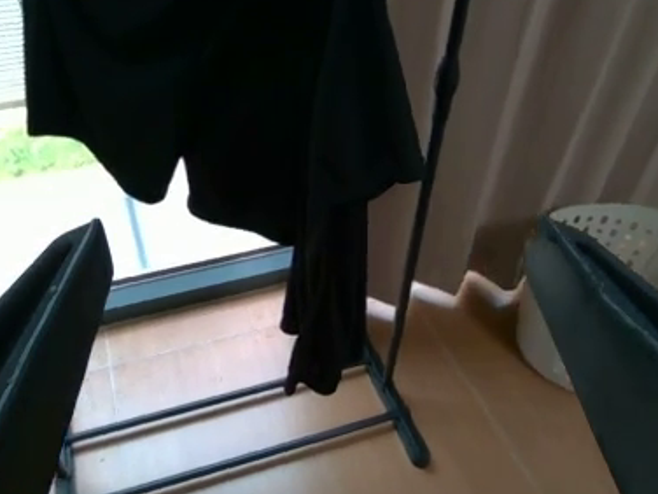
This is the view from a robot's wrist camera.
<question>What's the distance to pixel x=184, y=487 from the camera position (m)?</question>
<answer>1.195 meters.</answer>
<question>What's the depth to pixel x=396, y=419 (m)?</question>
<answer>1.336 meters.</answer>
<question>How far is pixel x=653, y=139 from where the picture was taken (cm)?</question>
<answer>150.2 centimeters.</answer>
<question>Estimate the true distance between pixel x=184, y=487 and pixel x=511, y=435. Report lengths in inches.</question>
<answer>29.6 inches.</answer>
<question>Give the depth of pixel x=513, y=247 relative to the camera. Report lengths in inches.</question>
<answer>59.1 inches.</answer>
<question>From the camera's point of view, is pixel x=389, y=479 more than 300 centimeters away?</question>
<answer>No.</answer>
